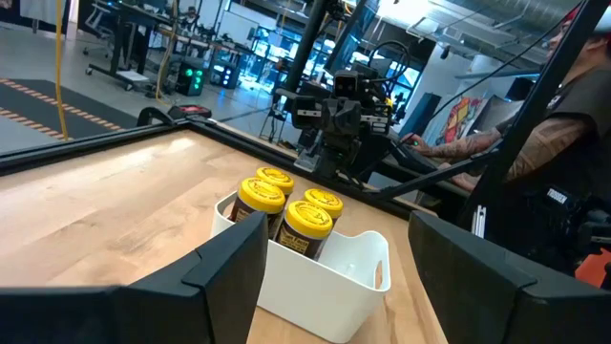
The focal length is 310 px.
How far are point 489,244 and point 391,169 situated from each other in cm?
103.3

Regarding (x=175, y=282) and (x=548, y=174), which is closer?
(x=175, y=282)

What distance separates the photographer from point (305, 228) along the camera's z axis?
291mm

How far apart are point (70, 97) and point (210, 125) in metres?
3.14

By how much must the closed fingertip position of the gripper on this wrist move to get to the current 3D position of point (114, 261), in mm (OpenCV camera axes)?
(-203, 67, 196)

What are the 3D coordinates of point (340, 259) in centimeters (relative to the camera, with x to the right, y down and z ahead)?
(4.5, 11.6, 42.9)

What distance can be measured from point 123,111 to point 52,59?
163.2 cm

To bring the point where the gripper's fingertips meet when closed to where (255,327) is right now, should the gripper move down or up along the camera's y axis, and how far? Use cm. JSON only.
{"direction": "down", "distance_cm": 12.8}

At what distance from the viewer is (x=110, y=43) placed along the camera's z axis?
4735 mm

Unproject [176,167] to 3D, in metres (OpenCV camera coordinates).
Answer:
(-0.233, -0.014, 0.545)

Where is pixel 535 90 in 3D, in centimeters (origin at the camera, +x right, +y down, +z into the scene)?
(49.0, -18.4, 66.1)

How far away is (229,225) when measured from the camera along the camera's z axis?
0.30 m

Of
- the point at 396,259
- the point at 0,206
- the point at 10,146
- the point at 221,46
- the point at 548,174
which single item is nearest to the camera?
the point at 0,206

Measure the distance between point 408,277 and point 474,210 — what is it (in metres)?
0.35

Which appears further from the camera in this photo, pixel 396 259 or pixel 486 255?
pixel 396 259

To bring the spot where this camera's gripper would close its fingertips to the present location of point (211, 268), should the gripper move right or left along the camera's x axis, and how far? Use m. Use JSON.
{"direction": "left", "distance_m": 0.031}

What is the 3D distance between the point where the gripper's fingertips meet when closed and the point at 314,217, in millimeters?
198

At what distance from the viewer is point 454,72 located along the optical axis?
15.598ft

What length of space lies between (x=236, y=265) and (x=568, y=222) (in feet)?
3.04

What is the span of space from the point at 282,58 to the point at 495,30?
10.577 ft

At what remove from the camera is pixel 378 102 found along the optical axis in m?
0.61

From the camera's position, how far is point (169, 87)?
4.43m

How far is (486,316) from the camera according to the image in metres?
0.07

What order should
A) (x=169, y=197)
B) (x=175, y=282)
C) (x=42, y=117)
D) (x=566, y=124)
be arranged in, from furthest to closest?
(x=42, y=117) → (x=566, y=124) → (x=169, y=197) → (x=175, y=282)

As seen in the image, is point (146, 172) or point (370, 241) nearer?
point (370, 241)

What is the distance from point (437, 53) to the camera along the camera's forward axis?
4734 mm

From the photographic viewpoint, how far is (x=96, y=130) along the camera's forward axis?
8.542 ft
